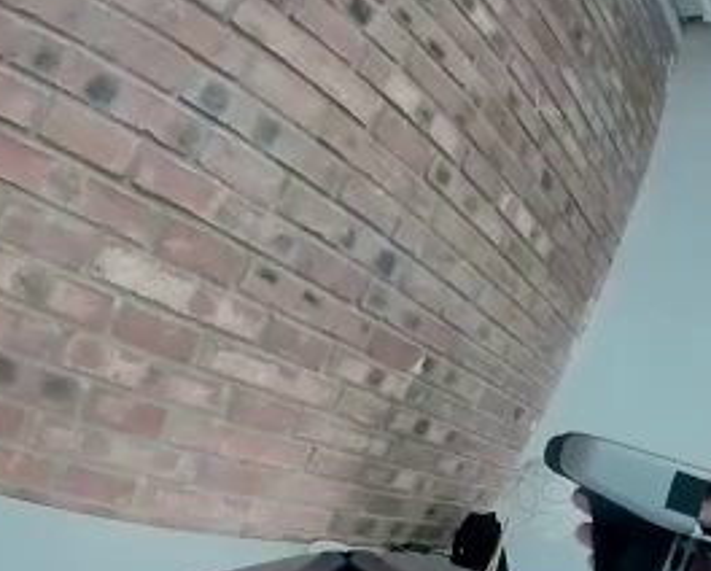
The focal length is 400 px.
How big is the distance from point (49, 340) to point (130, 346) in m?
0.098

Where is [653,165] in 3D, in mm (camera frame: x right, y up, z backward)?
(913, 400, -1116)

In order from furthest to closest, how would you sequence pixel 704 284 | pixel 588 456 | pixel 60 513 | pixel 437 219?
pixel 704 284
pixel 437 219
pixel 60 513
pixel 588 456

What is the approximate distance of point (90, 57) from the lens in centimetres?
39.2

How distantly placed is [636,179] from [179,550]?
143.2 centimetres

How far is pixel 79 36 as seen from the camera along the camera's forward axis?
0.381 m

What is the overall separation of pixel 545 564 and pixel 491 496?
22.8 cm

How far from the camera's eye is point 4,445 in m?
0.384

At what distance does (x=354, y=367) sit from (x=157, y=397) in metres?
0.308

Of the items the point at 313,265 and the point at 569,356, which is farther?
the point at 569,356

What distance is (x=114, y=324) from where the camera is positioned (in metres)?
0.451

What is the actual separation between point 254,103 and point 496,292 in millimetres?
571

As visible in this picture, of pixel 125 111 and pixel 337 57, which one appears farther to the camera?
pixel 337 57

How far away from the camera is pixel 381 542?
2.546 feet

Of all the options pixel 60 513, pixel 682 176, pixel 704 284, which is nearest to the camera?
pixel 60 513

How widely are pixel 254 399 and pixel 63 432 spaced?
266 mm

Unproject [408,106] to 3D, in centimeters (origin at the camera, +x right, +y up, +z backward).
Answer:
(8.1, 28.0, -62.4)

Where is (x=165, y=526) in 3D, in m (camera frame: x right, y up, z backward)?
(-0.292, -0.360, -0.512)

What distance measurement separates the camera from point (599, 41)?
887 millimetres

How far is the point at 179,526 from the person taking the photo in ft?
1.721

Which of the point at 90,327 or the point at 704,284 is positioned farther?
the point at 704,284

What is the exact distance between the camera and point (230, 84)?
48.3 cm

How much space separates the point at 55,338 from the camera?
0.413 m
